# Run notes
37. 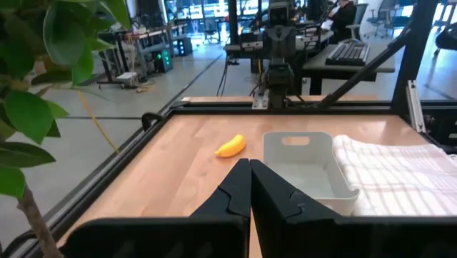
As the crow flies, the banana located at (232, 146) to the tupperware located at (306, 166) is 17.3 cm.
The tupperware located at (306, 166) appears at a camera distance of 49.0 cm.
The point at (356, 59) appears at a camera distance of 90.5 cm.
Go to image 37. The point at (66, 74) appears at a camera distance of 13.7 cm.
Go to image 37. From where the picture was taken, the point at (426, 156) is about 47.5 cm away.
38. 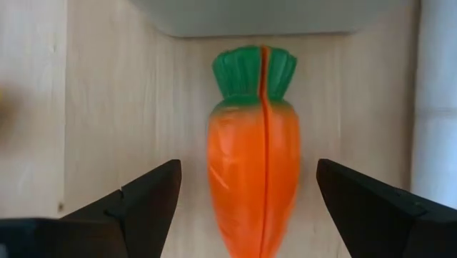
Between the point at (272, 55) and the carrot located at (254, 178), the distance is 4.9 cm.
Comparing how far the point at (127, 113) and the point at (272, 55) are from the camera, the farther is the point at (127, 113).
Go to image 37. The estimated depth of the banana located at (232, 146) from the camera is 55.1 cm.
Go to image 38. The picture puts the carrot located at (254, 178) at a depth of 8.5 cm.
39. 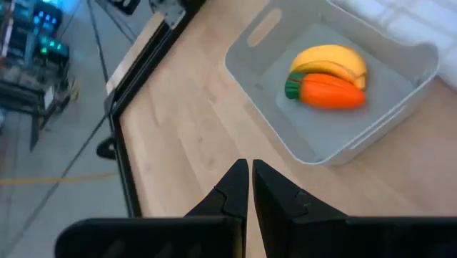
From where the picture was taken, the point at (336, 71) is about 25.2 cm away.
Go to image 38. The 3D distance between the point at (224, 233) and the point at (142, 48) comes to 9.6 cm.
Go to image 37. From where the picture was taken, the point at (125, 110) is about 292.4 cm away.
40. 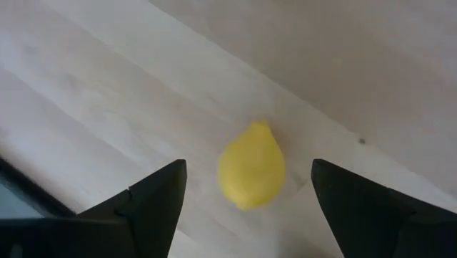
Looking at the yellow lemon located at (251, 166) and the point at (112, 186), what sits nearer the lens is the yellow lemon located at (251, 166).
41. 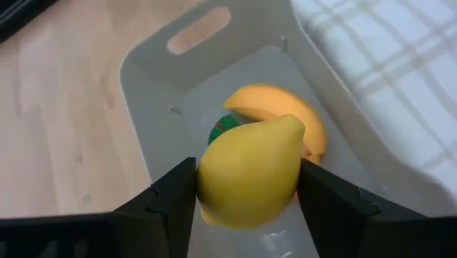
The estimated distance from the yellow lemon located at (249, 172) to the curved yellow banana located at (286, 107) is 10.4 cm.
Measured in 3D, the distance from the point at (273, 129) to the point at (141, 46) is 13.3 cm.
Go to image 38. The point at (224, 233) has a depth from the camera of 9.3 cm.
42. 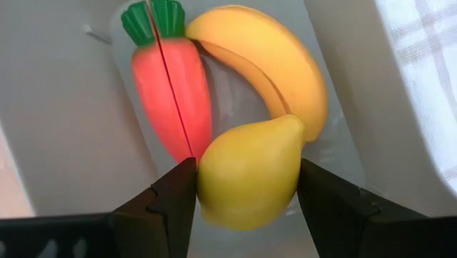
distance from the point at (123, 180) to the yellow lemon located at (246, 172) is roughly 6.9 cm
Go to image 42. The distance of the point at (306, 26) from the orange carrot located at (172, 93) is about 8.6 cm.
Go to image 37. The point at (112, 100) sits 329.2 cm from the camera.
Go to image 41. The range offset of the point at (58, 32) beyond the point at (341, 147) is 14.0 cm.
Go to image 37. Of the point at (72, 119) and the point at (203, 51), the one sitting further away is the point at (203, 51).
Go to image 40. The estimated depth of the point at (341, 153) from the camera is 14.6 cm.
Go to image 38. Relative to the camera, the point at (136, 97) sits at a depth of 11.6 cm.
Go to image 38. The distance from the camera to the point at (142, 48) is 11.7 cm.
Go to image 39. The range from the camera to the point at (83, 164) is 243.9 cm.
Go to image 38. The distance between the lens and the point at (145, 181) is 8.1 cm.
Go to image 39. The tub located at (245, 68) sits 32.0 cm from the camera.
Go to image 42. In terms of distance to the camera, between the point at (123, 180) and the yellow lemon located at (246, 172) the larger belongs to the point at (123, 180).
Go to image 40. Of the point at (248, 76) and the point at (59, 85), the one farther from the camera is the point at (59, 85).
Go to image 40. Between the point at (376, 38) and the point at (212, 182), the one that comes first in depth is the point at (376, 38).
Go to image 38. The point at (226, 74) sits 9.6 cm from the camera.
